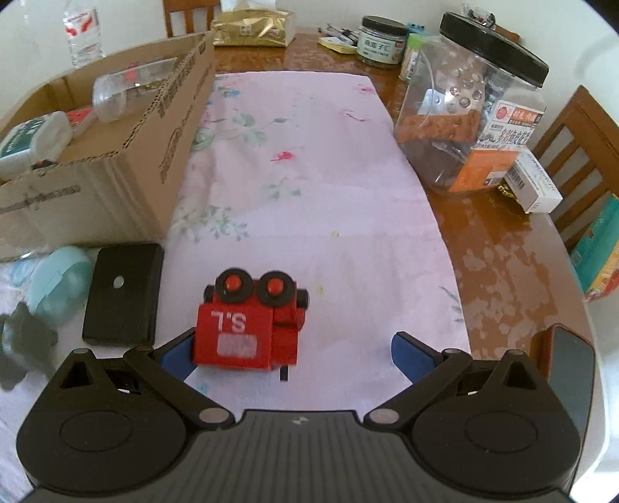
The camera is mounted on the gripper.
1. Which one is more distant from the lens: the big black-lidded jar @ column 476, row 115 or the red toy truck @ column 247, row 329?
big black-lidded jar
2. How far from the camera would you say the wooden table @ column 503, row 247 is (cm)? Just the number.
19.7
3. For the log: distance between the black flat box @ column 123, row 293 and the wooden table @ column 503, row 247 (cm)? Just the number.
28.0
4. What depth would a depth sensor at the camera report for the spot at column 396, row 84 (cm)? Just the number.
32.4
